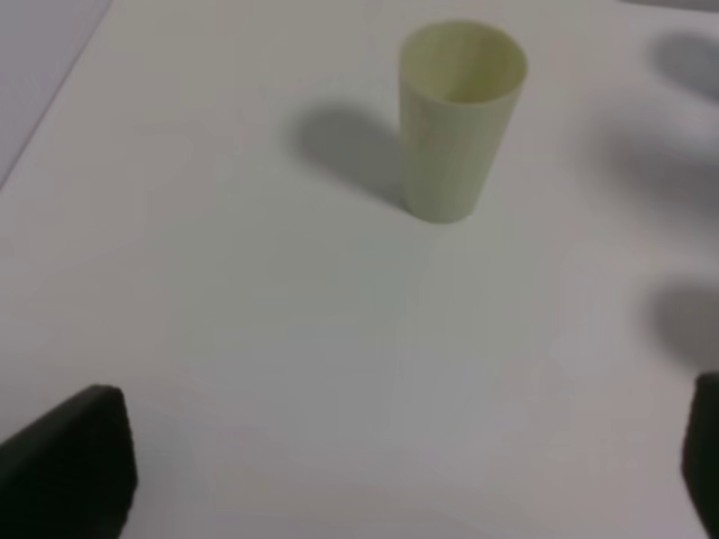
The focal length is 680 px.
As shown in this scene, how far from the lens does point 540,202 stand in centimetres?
42.7

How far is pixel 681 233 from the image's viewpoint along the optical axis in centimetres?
41.2

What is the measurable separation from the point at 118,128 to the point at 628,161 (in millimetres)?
340

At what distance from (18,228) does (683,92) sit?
1.498ft

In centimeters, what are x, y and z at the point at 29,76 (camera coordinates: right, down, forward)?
(-21.6, -12.4, 45.4)

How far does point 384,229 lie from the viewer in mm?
409

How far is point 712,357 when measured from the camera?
1.170ft

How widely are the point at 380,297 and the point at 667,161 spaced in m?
0.223

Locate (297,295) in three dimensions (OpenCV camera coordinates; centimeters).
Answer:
(-3.4, 1.7, 37.6)

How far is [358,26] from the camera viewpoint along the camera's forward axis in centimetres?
54.6

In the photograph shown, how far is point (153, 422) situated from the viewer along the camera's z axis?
326 mm

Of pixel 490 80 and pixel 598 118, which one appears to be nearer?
pixel 490 80

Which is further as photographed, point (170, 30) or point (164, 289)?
point (170, 30)

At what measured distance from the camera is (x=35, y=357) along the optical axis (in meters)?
0.347

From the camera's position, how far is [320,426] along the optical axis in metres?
0.327

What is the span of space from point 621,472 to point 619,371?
0.055 m

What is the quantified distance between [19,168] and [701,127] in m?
0.454

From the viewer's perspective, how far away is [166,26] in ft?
1.781

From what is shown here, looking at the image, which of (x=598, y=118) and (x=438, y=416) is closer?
(x=438, y=416)

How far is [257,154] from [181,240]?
3.36 inches

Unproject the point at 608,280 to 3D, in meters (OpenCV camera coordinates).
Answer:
(0.141, 0.008, 0.388)
